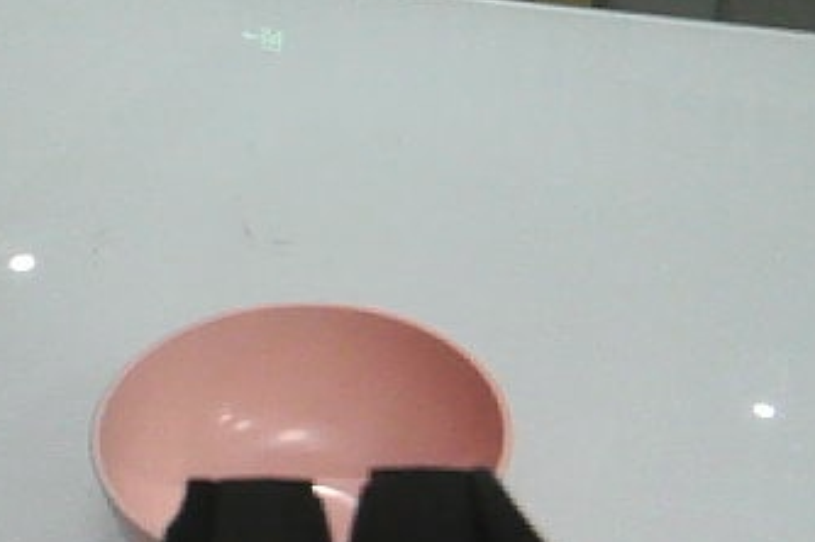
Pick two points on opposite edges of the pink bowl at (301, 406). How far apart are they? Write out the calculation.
Physical size ~ 13.4 cm
Edges: (98, 409), (508, 451)
Size in the image = sqrt((508 - 98)**2 + (451 - 409)**2) = 412 px
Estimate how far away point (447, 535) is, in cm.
9.7
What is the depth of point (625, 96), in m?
0.742
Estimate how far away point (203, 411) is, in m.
0.424
